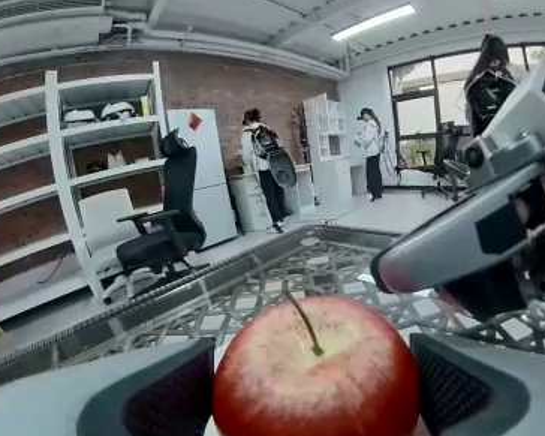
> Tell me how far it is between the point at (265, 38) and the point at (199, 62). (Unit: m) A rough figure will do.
1.2
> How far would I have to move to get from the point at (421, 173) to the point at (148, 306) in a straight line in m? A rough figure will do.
4.9
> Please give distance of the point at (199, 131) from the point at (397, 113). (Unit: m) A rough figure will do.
3.9
